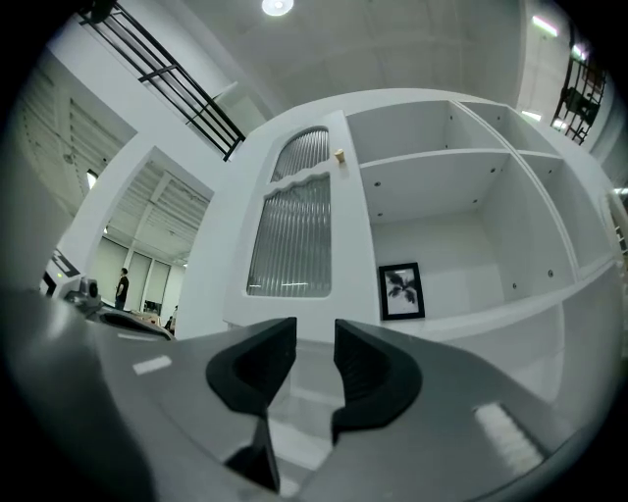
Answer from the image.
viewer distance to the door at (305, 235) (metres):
0.261
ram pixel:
no ram visible
